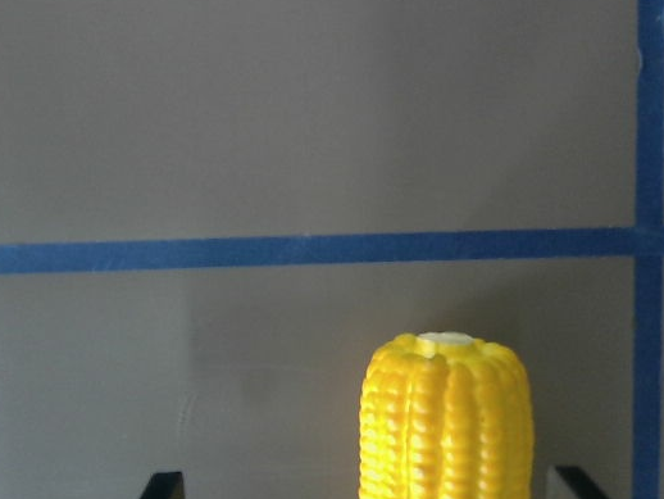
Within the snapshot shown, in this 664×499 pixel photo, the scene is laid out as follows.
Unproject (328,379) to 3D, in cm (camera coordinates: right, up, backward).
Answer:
(-0.1, -4.5, -20.3)

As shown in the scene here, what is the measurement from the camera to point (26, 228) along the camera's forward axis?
7.70 inches

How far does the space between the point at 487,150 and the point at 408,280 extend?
5.1 cm

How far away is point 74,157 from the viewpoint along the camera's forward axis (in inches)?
7.67

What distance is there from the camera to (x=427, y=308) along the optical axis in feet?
0.67

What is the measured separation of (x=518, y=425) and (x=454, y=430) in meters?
0.02

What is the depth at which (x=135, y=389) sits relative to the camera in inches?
7.87

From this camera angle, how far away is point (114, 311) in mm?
198

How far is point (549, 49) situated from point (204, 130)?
0.384 feet

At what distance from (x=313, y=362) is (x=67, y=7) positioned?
14.2 centimetres

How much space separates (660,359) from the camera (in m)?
0.21

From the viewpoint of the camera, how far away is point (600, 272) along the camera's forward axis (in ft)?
0.67

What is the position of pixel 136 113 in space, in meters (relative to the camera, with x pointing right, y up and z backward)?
(-0.064, 0.045, -0.195)

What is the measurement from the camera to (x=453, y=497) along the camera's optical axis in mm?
162

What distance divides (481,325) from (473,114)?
0.232 ft

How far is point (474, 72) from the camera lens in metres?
0.20

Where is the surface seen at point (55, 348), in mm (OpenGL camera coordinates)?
(-94, -34, -198)

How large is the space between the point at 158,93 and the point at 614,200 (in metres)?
0.16
